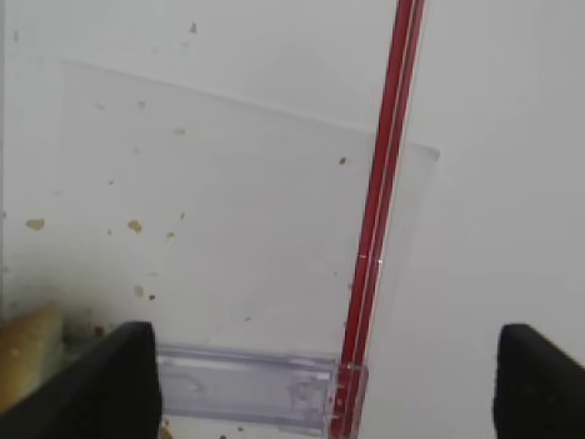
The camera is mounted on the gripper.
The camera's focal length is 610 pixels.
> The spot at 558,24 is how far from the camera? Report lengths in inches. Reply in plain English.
The spot at 558,24 lies at roughly 9.4 inches from the camera.
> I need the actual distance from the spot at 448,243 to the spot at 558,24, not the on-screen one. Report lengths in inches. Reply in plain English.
distance from the spot at 448,243 to the spot at 558,24 is roughly 4.0 inches
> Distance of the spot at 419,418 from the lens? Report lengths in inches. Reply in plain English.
The distance from the camera to the spot at 419,418 is 11.4 inches.
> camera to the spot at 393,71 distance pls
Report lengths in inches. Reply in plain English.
The distance between the lens and the spot at 393,71 is 9.7 inches.
